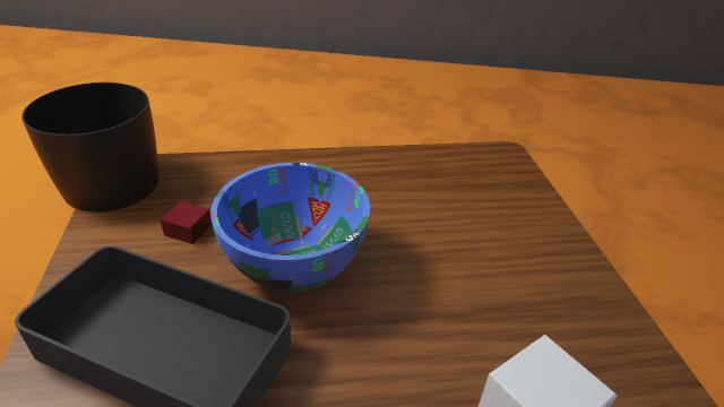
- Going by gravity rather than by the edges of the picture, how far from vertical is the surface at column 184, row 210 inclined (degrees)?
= 90
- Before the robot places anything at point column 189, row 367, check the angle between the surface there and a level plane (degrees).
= 0
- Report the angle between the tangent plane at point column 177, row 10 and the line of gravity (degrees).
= 0
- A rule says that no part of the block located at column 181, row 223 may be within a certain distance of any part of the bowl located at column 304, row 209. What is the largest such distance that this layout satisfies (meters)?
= 0.040
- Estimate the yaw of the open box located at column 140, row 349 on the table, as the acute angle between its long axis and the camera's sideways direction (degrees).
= 22
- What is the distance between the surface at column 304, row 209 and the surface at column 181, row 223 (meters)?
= 0.107
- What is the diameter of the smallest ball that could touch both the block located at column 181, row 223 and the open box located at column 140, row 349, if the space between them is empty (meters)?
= 0.054
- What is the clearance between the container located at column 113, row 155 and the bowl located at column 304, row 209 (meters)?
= 0.108
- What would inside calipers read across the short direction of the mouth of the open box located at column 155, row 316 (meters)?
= 0.082
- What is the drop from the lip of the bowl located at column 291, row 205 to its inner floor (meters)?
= 0.061
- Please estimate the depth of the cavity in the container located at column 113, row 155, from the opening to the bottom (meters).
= 0.084
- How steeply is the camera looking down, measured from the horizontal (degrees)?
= 37
